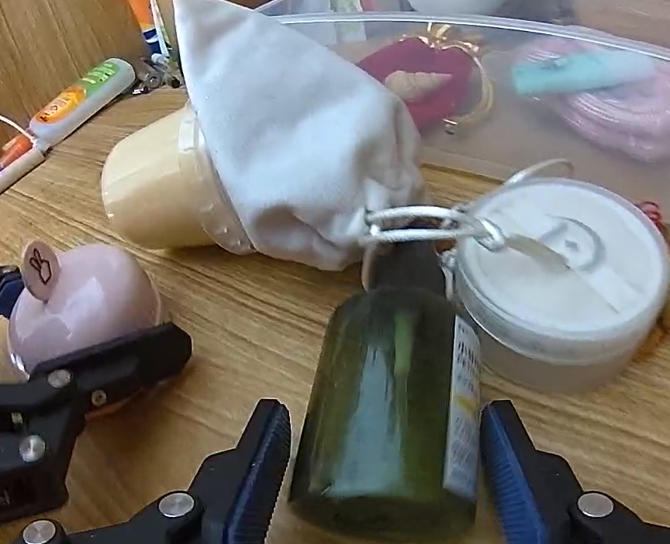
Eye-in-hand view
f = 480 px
whats closer to the camera the spot at column 208, row 315 or the spot at column 519, row 501
Looks like the spot at column 519, row 501.
quick q: the spot at column 579, row 105 under 0.4 m from the cam?
yes
At what distance from the camera does the spot at column 646, row 127 appear, in meters?
I'd estimate 0.136 m.
Looking at this photo, what's the depth of the spot at column 322, row 486, in meters?
Its depth is about 0.088 m.
Compute the depth of the spot at column 581, row 363 in camera coordinates. I need it in meters.
Its depth is about 0.111 m.
If I'm looking through this camera, how far away is the spot at column 191, row 212, in meters?
The spot at column 191, row 212 sits about 0.158 m away.
